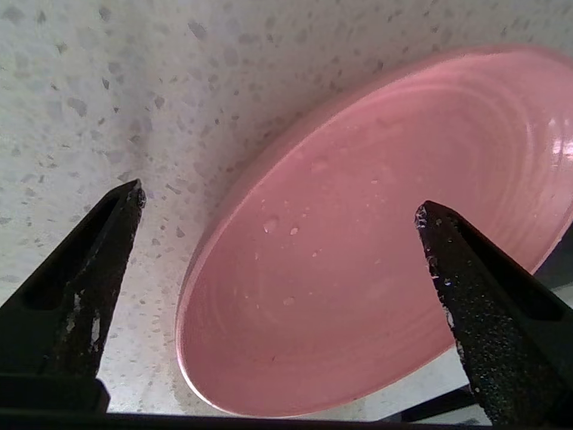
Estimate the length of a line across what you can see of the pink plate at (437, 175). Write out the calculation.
Actual size ≈ 17.9 cm
Edge pixels: (197, 393), (567, 58)
Size in pixels = √((567 − 197)² + (393 − 58)²) = 499 px
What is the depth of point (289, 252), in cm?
16.6
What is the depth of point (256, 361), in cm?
18.5
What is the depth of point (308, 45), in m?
0.12
